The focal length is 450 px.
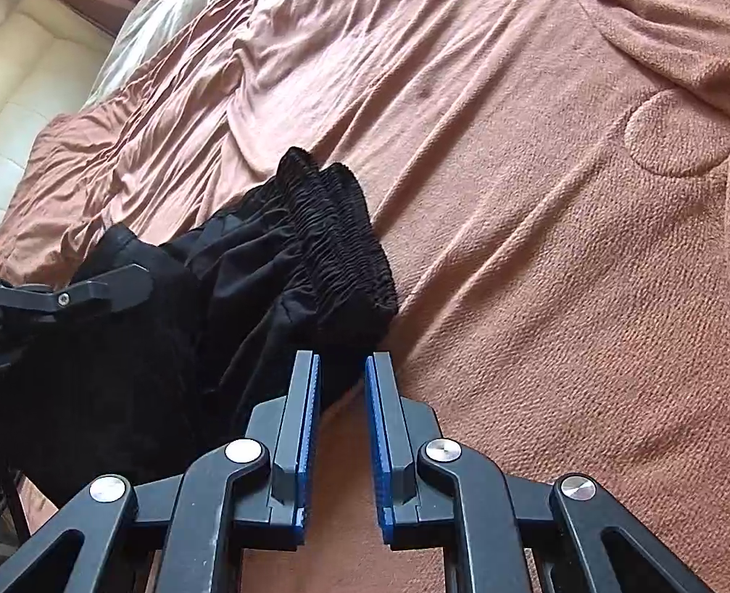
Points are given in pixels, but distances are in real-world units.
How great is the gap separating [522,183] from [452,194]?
0.143 feet

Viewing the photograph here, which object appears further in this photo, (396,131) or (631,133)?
(396,131)

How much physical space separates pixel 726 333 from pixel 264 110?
0.463m

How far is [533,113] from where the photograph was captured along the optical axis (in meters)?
0.240

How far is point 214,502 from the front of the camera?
0.067 metres

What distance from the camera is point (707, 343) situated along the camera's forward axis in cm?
14.4

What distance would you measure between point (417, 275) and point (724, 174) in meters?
0.172

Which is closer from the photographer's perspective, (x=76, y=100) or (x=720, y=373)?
(x=720, y=373)

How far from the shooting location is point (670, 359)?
153mm

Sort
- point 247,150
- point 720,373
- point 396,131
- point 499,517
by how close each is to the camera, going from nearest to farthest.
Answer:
1. point 499,517
2. point 720,373
3. point 396,131
4. point 247,150

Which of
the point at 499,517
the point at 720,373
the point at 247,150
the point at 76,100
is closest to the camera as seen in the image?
the point at 499,517

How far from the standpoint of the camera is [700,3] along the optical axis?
18.9cm

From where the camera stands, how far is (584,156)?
0.210m

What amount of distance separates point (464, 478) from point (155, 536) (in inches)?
2.11

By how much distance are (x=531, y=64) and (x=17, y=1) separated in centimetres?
194.2

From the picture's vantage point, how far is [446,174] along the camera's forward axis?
0.266 m

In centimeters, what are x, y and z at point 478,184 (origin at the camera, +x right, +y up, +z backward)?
(6.4, 6.2, -24.8)

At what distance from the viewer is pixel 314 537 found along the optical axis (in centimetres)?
22.4

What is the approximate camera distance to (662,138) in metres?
0.183

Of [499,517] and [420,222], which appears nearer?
[499,517]

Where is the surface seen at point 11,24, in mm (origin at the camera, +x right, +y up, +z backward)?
(-1252, 942, -1049)

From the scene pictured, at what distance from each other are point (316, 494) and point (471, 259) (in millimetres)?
151

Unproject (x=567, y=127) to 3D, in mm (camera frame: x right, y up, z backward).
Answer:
(112, 90, -222)
